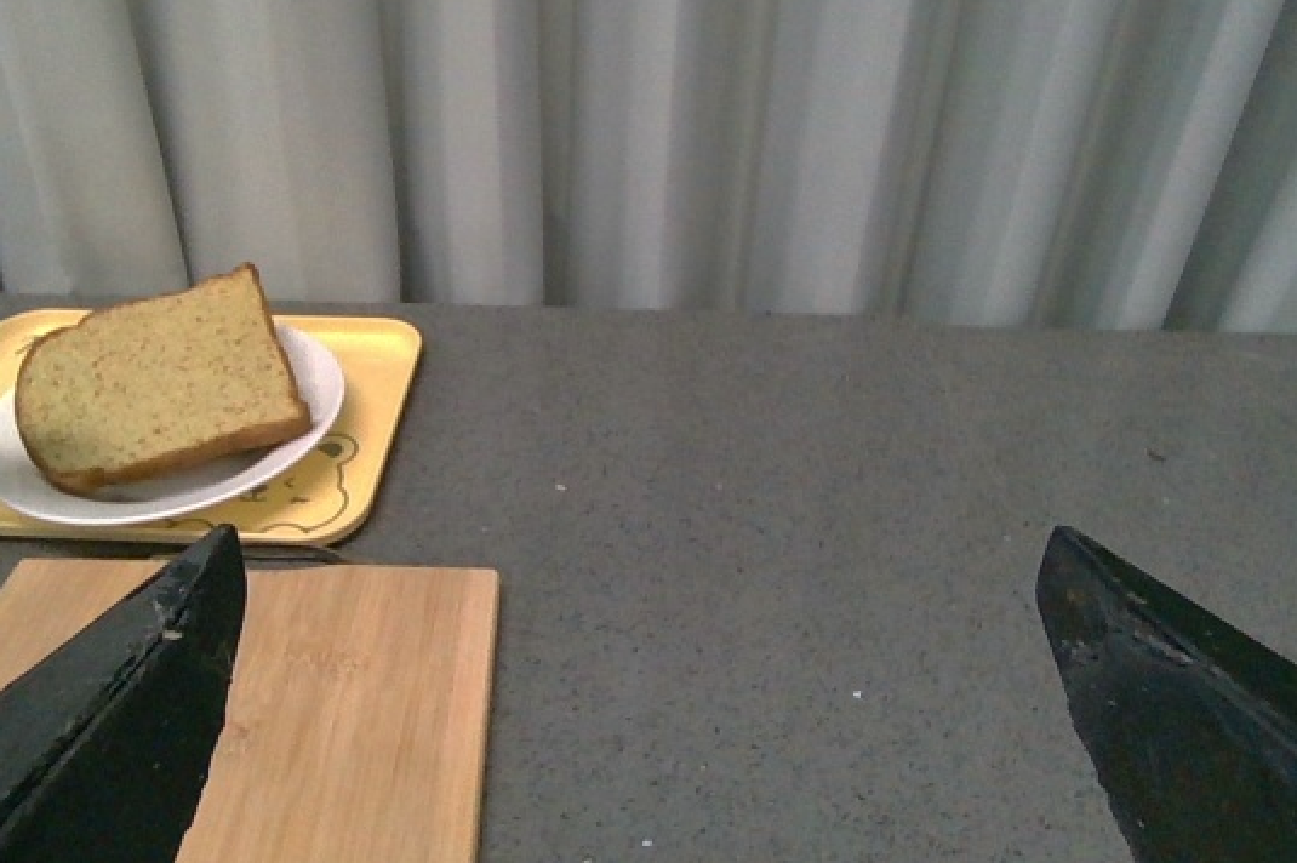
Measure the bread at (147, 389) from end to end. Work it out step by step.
Actual size ≈ 14.4 cm
Endpoints: (21, 429), (282, 347)
Size in pixels = √((282 − 21)² + (429 − 347)²) = 274 px
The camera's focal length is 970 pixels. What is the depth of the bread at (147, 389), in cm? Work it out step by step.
Distance = focal length × actual size ÷ size in pixels = 970 × 14.4 ÷ 274 = 51.0 cm
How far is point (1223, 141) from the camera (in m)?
0.638
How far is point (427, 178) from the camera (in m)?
0.704
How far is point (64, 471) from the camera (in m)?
0.504
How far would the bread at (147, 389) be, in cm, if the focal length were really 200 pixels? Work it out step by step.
Distance = focal length × actual size ÷ size in pixels = 200 × 14.4 ÷ 274 = 10.5 cm
